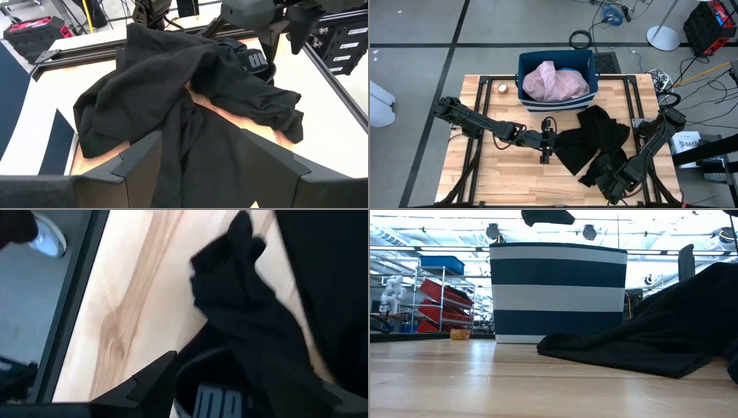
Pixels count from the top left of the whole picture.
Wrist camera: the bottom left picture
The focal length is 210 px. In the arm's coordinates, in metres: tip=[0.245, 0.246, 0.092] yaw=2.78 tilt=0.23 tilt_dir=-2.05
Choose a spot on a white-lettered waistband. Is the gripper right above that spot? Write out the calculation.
White-lettered waistband: at (219, 407)
Going straight down, the gripper lands at: (211, 336)
Gap right in the picture ≈ 0.003 m
Gap up in the picture ≈ -0.042 m
Picture right, in the arm's axes = (cos(yaw), sin(yaw)) = (cos(2.78), sin(2.78)) = (-0.935, 0.354)
Picture up, in the arm's axes = (-sin(yaw), cos(yaw)) = (-0.354, -0.935)
Move = gap right · picture right + gap up · picture up = 0.003 · (-0.935, 0.354) + (-0.042) · (-0.354, -0.935) = (0.012, 0.040) m
New position = tip + move = (0.245, 0.246) + (0.012, 0.040) = (0.257, 0.286) m
Length of the move = √(0.012² + 0.040²) = 0.042 m
Lined up (within 0.02 m)? 0.042 ≥ 0.02, so no
